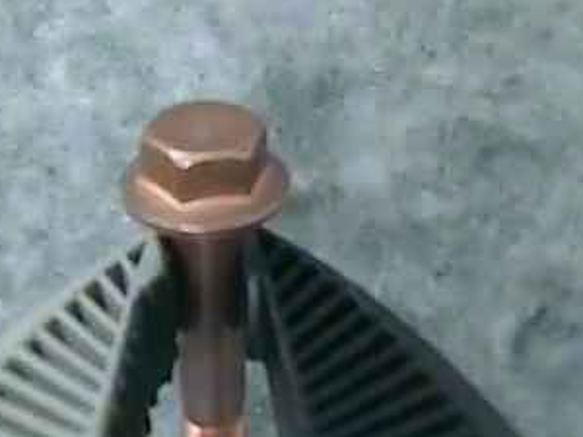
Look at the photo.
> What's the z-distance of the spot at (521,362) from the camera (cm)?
about 14.4 centimetres
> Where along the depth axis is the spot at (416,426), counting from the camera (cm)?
about 9.2 centimetres
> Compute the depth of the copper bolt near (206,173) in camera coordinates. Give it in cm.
about 10.9 centimetres
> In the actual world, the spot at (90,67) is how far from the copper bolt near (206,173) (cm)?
about 4.2 centimetres
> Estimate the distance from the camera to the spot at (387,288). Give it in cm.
about 14.2 centimetres
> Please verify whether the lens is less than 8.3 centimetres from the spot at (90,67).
no
